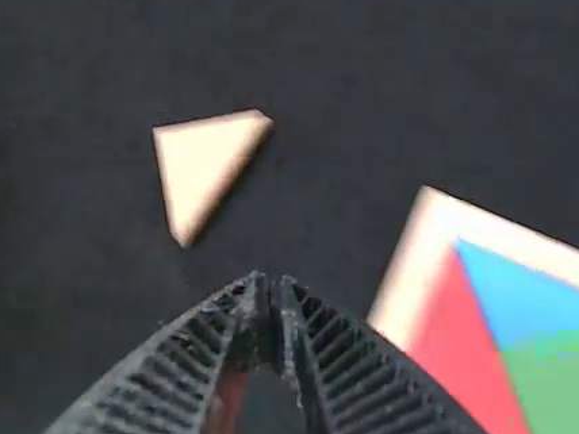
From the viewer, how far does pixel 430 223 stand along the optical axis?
0.189 metres

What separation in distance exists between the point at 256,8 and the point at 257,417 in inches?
5.21

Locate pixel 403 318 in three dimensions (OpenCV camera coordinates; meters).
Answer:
(0.035, 0.031, 0.188)

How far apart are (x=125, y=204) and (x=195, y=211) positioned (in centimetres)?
2.4

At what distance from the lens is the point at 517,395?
18.0 cm

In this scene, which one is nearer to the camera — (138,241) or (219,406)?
(219,406)

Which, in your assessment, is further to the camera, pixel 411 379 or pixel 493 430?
pixel 493 430

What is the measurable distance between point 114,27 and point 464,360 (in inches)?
6.17

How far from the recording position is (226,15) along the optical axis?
205 millimetres

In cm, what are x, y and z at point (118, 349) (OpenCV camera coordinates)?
(-5.5, 4.3, 20.0)

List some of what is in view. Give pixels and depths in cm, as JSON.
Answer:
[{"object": "square wooden tray", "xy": [426, 237], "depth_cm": 18.9}, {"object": "black cloth table", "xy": [48, 6], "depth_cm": 21.3}, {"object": "small triangle", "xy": [203, 161], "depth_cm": 20.2}]

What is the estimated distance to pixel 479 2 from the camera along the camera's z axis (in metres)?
0.195

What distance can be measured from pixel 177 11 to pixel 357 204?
8.9 cm

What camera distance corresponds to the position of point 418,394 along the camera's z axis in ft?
0.309

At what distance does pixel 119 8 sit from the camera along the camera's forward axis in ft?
0.689

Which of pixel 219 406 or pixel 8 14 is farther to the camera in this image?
pixel 8 14

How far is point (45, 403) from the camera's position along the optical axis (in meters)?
0.203

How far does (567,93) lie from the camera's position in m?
0.190
